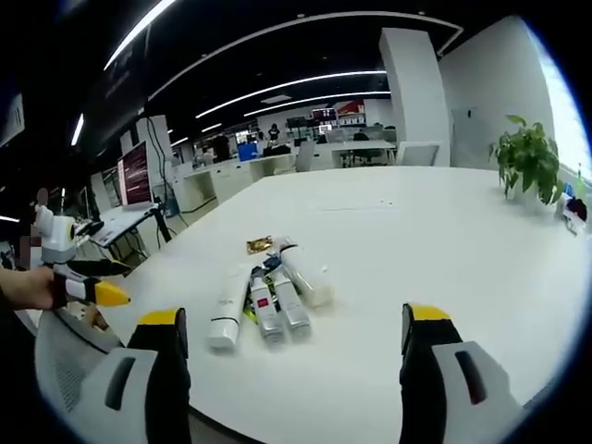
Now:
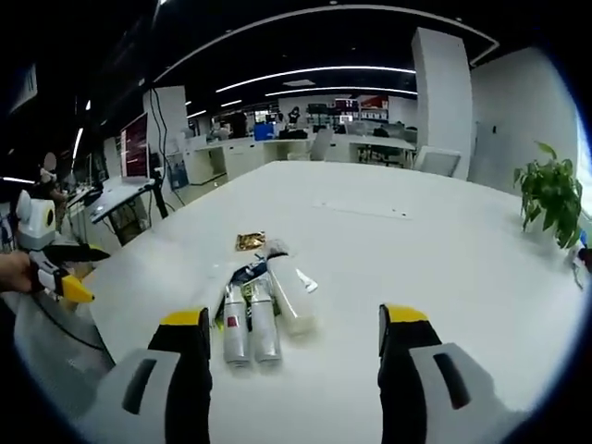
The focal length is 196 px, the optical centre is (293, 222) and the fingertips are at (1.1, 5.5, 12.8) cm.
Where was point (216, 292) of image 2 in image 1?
[241, 285]
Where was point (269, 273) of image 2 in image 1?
[284, 263]
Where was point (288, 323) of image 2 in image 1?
[308, 298]
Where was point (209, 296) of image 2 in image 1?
[235, 290]
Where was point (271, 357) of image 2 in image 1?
[301, 324]
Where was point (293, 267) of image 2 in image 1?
[304, 254]
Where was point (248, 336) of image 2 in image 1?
[277, 312]
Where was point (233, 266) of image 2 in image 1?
[250, 265]
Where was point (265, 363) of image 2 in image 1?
[296, 333]
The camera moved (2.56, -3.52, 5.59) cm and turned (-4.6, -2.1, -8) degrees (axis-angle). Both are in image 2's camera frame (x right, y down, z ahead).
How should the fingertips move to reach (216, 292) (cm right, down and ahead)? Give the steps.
Same point in image 1: (241, 285)
Lens distortion: too large to triangulate
Depth ≈ 26.4 cm
Right of the camera ≈ -11.5 cm
Down from the camera ≈ 10.5 cm
Offset = (right, down, depth) − fingertips = (-11.5, 10.5, 26.4) − (1.1, 5.5, 12.8) = (-12.6, 5.0, 13.6) cm
If I closed now, would that point be between the fingertips? no
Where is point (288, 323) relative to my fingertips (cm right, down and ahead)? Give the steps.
Same point in image 1: (308, 298)
Lens distortion: too large to triangulate
Depth ≈ 22.0 cm
Right of the camera ≈ -0.7 cm
Down from the camera ≈ 12.4 cm
Offset = (right, down, depth) − fingertips = (-0.7, 12.4, 22.0) − (1.1, 5.5, 12.8) = (-1.8, 6.9, 9.2) cm
If I closed now, would that point be between the fingertips? no
